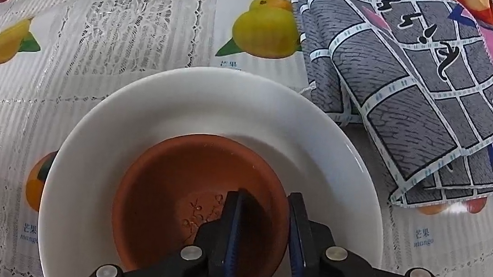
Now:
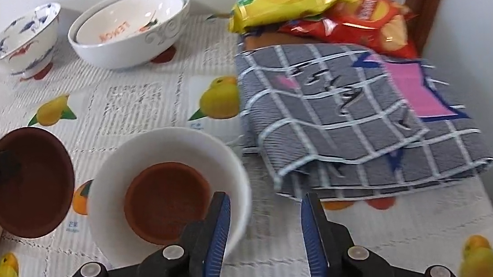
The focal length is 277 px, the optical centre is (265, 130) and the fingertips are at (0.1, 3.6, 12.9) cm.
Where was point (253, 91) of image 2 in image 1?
[343, 22]
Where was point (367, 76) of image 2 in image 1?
[462, 35]
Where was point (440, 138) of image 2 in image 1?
out of view
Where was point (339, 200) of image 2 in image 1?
[442, 202]
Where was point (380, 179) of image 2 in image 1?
[482, 175]
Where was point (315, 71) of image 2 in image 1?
[408, 12]
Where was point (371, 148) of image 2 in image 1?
[478, 134]
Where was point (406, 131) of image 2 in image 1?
out of view
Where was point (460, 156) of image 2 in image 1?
out of view
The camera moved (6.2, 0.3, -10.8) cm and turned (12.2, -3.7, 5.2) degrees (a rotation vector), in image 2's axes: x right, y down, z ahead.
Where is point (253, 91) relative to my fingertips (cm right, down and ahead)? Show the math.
Match in image 1: (343, 22)
Lens distortion: noticeable, but triangulation still works here
Corrected for the turn = (343, 22) rotated by (-12.2, 3.7, -5.2) degrees = (350, 77)
Disparity in x = 350 - 253 = 97 px
Pixels from centre = 350 - 265 = 85 px
Depth = (focal length * move right - pixels from centre * move ahead) / disparity = (277 * 6.2 - 85 * (-10.8)) / 97 = (1717.4 - (-918)) / 97 = 2635.4 / 97 = 27.2 cm
Right of the camera = (x - centre x) * depth / focal length = (253 - 265) * 27.2 / 277 = -1.2 cm
Down from the camera = (y - centre y) * depth / focal length = (91 - 130) * 27.2 / 277 = -3.8 cm
Offset = (right, down, depth) - fingertips = (-1.2, -3.8, 27.2) - (0.1, 3.6, 12.9) = (-1.3, -7.4, 14.3) cm
Between the fingers? no
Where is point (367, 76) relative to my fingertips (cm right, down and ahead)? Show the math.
Match in image 1: (462, 35)
Lens distortion: too large to triangulate
Depth ~ 29.9 cm
Right of the camera ~ 11.7 cm
Down from the camera ~ -6.2 cm
Offset = (right, down, depth) - fingertips = (11.7, -6.2, 29.9) - (0.1, 3.6, 12.9) = (11.6, -9.8, 17.0) cm
Between the fingers? no
